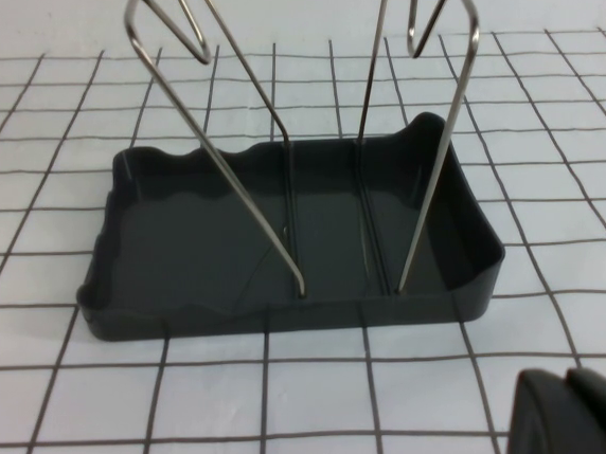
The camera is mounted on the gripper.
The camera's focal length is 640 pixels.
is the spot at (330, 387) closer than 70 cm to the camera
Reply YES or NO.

YES

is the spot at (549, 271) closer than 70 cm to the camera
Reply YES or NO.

YES

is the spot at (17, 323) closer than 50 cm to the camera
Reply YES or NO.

YES

